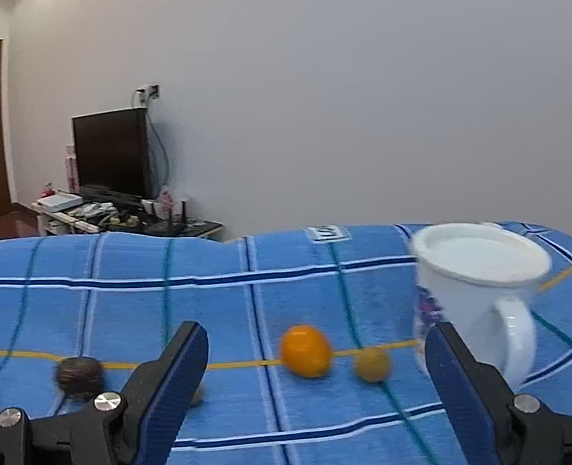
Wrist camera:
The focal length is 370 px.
Input: Farther one, pixel <400, 395> or pixel <78, 190>?
(a) pixel <78, 190>
(b) pixel <400, 395>
Output: (a) pixel <78, 190>
Input: I'd like the distance from the camera to the white mug at <479, 296>.
(a) 9.3 cm
(b) 2.1 cm
(c) 19.5 cm
(d) 4.4 cm
Output: (c) 19.5 cm
Input: Depth reading at the small brown fruit at <373, 363>?
(a) 45.4 cm
(b) 24.0 cm
(c) 6.7 cm
(d) 12.7 cm
Output: (b) 24.0 cm
Input: Measure how far the small brown fruit at <373, 363> and the white mug at <479, 296> are from each other.
(a) 8.8 cm
(b) 36.3 cm
(c) 14.1 cm
(d) 22.6 cm
Output: (a) 8.8 cm
